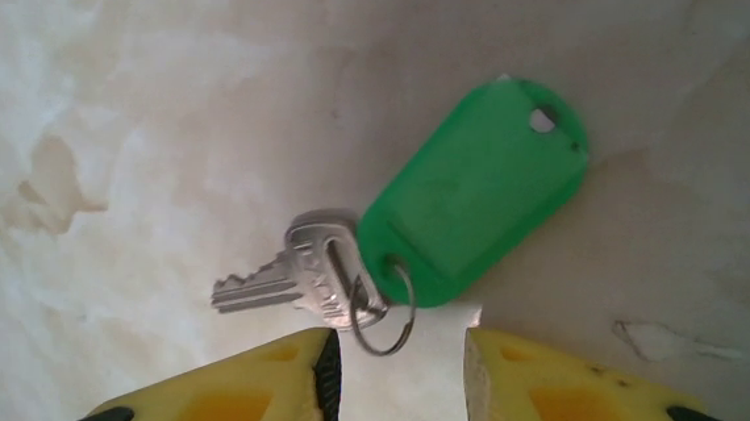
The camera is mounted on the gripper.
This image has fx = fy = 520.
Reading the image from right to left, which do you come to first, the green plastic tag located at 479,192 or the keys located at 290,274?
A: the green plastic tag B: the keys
A

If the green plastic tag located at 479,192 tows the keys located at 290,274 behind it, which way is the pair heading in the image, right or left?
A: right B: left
A

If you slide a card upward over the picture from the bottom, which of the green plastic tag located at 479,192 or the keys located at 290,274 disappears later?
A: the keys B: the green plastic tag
B

